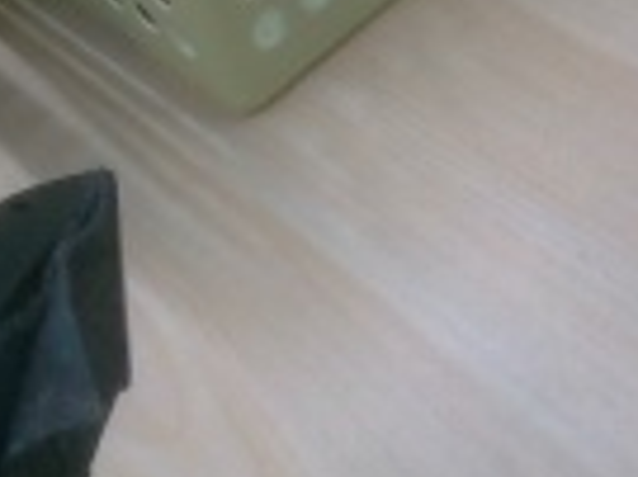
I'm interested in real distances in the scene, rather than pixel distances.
Q1. How far do you reckon point (375,200) is from point (465,101)? Tell me briefly.
A1. About 3.3 centimetres apart.

Q2. Which is nearer to us in this shot, point (380,44) or point (370,356)? Tell me briefly.
A2. Closer: point (370,356)

Q3. Where along the depth axis is point (607,106), counting from the camera? Tell me briefly.
A3. Close to 22.6 centimetres.

Q4. How far is point (200,210) from where the picture was taken? Tell me briefly.
A4. Somewhere near 23.6 centimetres.

Q5. Checking: how far is point (375,200) from my camera right now? Answer in a sentence.
A5. I'd estimate 22.6 centimetres.

Q6. please estimate depth for point (422,285)
Tell me briefly.
A6. Maybe 21.1 centimetres.

Q7. Depth reading at point (465,101)? Answer in a sentence.
A7. That's 23.6 centimetres.

